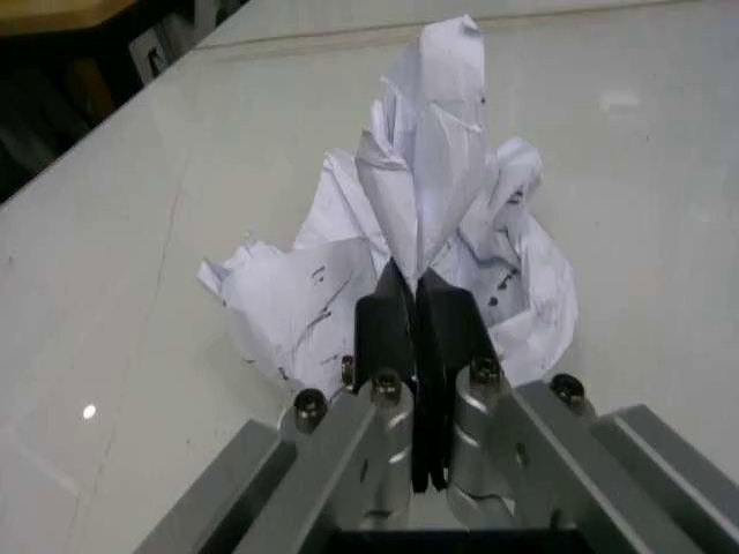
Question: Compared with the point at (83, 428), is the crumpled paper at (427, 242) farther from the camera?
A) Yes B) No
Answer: B)

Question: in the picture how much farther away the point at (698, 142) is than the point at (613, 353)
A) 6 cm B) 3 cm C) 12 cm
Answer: A)

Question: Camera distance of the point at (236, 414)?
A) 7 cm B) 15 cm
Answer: B)

